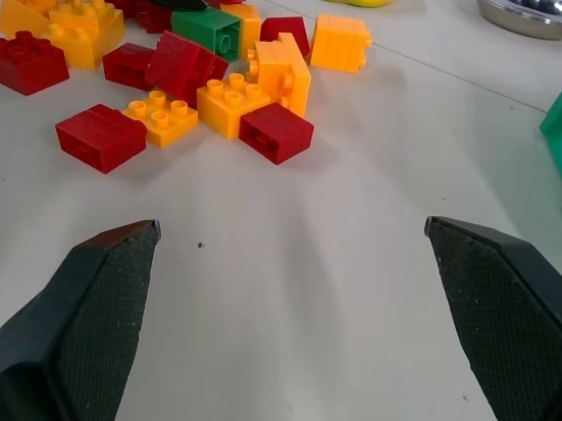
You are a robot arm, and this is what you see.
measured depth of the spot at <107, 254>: 0.074 m.
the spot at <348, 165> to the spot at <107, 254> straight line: 0.181 m.
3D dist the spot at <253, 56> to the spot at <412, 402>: 0.216 m.
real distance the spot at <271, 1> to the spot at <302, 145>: 0.259 m.
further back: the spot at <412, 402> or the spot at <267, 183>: The spot at <267, 183>.
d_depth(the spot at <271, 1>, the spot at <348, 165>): 0.181 m.
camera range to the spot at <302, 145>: 0.235 m.
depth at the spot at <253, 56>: 0.261 m.
